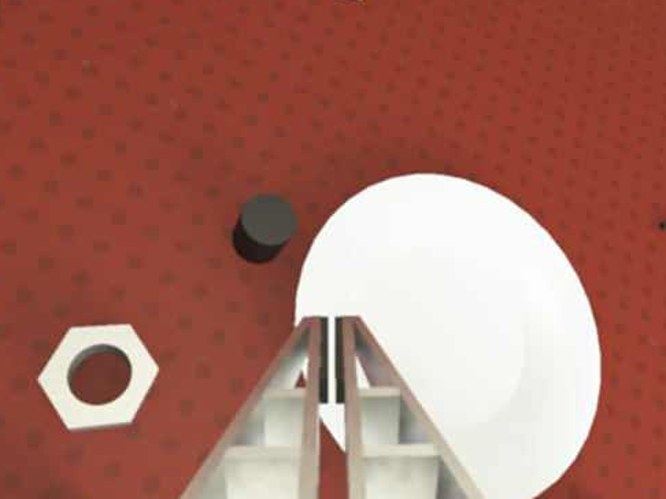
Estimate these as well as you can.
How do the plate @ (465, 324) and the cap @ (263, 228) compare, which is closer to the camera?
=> the cap
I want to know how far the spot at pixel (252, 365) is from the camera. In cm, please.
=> 23.5 centimeters
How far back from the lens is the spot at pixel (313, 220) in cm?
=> 26.4 centimeters
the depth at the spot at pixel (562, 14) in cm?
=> 36.5 centimeters
